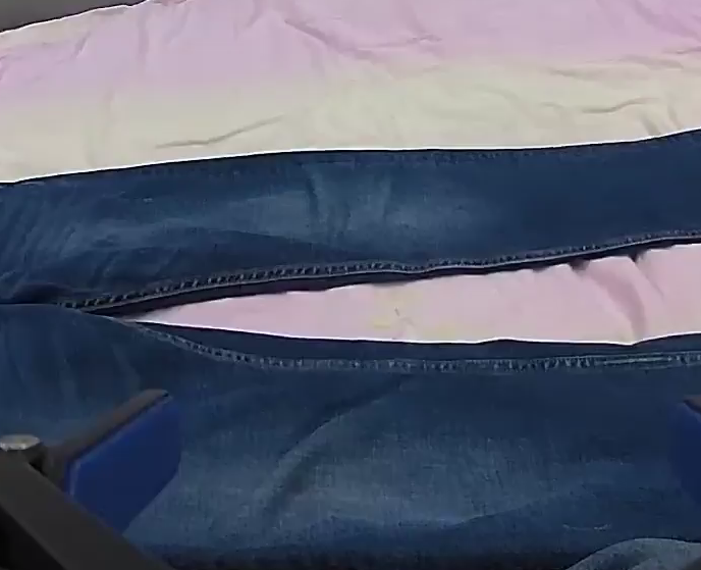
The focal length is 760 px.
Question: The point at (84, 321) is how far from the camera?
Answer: approximately 0.495 meters

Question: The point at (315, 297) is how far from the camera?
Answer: approximately 0.543 meters

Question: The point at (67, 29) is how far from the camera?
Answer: approximately 1.129 meters

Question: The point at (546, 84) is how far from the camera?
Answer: approximately 0.782 meters

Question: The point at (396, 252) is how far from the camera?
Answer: approximately 0.578 meters

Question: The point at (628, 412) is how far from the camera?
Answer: approximately 0.420 meters

